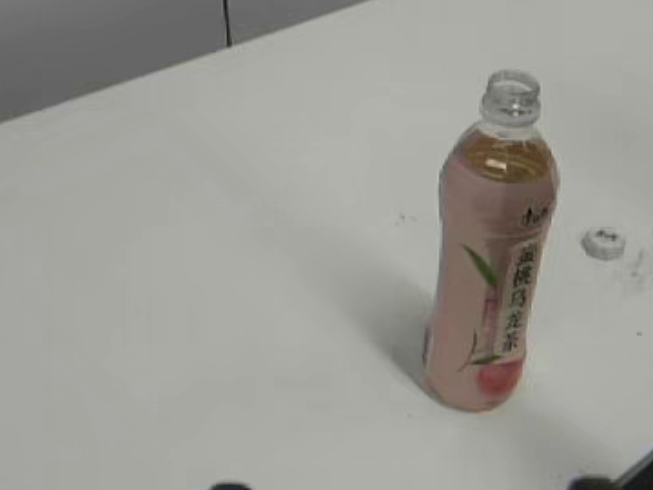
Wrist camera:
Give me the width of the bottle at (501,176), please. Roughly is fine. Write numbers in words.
five centimetres
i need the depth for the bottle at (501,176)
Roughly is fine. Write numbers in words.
forty-five centimetres
